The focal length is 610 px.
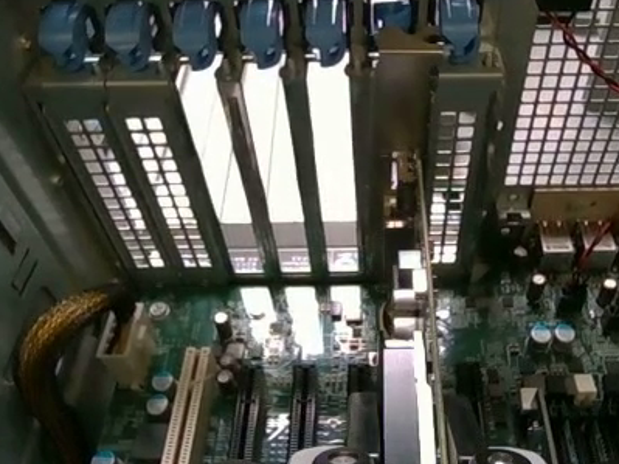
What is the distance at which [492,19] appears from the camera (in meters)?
0.181

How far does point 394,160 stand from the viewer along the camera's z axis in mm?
209

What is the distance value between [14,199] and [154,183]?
4.6cm

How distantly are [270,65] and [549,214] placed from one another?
0.139 m

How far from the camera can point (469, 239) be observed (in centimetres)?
24.3

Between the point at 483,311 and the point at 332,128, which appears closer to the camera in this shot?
the point at 332,128

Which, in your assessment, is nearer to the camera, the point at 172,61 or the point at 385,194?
the point at 172,61

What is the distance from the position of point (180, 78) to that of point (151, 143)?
28mm

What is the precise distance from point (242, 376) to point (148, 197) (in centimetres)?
7.5

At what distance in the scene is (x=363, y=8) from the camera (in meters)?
0.181

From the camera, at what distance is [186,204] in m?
0.234

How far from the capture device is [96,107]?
0.651 feet

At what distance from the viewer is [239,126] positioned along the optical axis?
0.659ft

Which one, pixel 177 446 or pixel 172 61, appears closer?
pixel 172 61

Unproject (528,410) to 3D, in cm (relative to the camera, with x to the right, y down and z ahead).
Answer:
(7.4, 6.0, 20.4)

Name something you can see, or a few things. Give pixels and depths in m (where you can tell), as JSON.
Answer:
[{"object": "blue clips", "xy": [259, 24], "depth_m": 0.181}, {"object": "braided yellow cable", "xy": [53, 342]}]

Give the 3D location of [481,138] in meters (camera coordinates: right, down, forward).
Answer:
(0.058, -0.031, 0.199)

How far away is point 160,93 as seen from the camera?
193 mm
